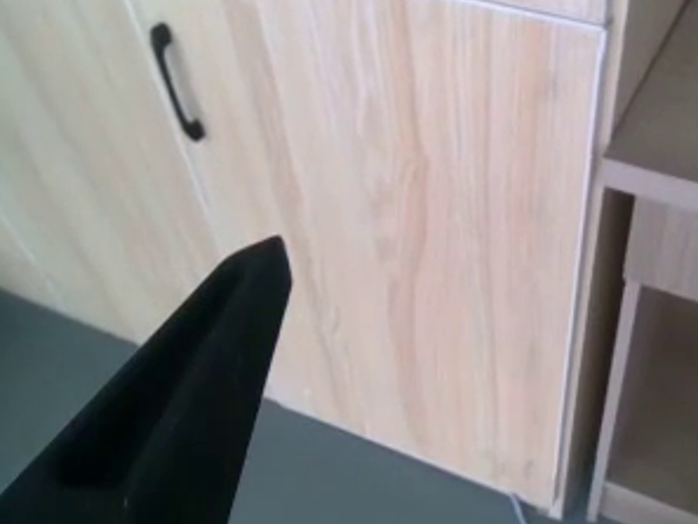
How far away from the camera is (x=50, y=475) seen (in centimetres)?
8.9

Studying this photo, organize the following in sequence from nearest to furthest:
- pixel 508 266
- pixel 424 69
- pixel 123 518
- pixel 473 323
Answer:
pixel 123 518 < pixel 424 69 < pixel 508 266 < pixel 473 323

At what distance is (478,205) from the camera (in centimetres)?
71.0

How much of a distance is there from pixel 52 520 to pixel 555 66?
538 mm

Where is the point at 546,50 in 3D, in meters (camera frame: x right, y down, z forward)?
(0.146, -0.156, 0.555)

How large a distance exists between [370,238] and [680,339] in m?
0.588

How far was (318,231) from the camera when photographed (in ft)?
2.902

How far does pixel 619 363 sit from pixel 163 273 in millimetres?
682

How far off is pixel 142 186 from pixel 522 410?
1.802ft

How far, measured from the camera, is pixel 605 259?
707mm

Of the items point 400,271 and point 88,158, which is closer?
point 400,271

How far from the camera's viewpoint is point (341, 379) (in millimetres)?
1115

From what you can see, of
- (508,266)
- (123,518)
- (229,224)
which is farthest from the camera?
(229,224)

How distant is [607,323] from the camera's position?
0.823 m

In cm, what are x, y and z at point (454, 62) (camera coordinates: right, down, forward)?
(8.6, -15.8, 61.3)

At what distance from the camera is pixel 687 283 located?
0.638 meters

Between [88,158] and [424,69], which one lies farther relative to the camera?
[88,158]

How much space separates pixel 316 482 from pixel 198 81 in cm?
69.3

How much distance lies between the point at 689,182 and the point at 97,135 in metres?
0.715

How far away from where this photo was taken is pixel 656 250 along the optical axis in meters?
0.635

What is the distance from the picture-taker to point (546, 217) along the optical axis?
2.198 ft

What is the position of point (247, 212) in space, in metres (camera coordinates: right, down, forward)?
(-0.110, -0.056, 0.938)
